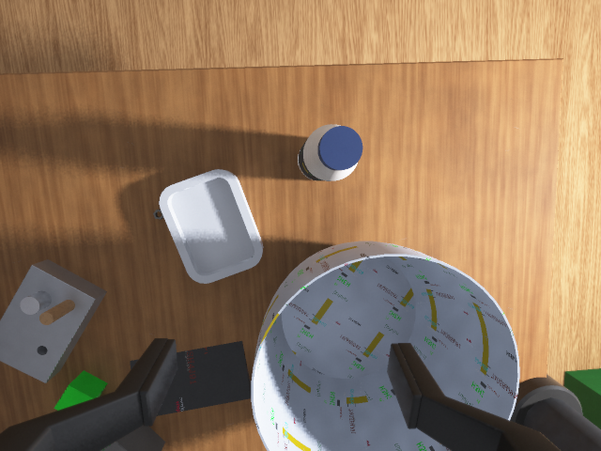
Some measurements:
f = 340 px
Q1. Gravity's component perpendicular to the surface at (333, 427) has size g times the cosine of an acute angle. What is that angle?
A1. 81°.

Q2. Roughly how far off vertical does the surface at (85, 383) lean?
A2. 0°.

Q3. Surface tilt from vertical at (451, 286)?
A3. 7°.

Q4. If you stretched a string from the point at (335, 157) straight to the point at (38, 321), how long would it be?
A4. 13.5 inches.

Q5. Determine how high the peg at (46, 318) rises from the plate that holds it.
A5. 1.3 inches.

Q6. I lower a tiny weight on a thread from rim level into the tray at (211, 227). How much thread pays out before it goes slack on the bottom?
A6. 0.5 inches.

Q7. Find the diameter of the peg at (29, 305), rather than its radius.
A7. 0.7 inches.

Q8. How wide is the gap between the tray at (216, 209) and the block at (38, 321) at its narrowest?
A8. 3.7 inches.

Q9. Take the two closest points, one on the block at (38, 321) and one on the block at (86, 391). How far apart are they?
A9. 0.8 inches.

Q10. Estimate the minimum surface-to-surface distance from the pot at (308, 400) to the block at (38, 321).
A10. 6.9 inches.

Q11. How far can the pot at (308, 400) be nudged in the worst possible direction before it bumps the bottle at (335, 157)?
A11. 2.2 inches.

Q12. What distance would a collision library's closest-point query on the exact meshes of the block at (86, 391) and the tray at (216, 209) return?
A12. 6.3 inches.

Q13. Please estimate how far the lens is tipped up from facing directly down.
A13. 8°.

